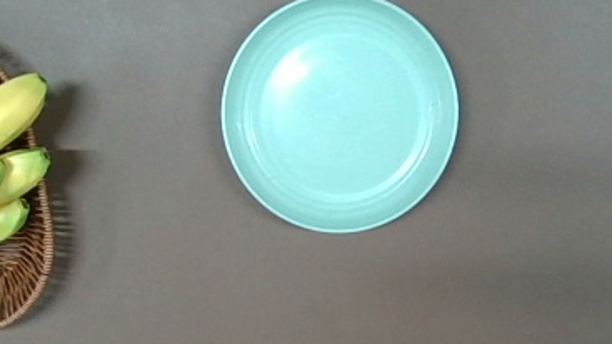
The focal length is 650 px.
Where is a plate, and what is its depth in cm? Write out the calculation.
Position in the image: (341, 91)
Endpoints: (222, 111), (457, 111)
Size in the image = 457 - 222 = 235 px
Real size: about 19.7 cm
Distance = focal length * real size / size in the image = 650 * 19.7 / 235 = 54.5 cm
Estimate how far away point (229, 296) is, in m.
0.613
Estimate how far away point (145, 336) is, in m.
0.628
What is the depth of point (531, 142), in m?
0.565
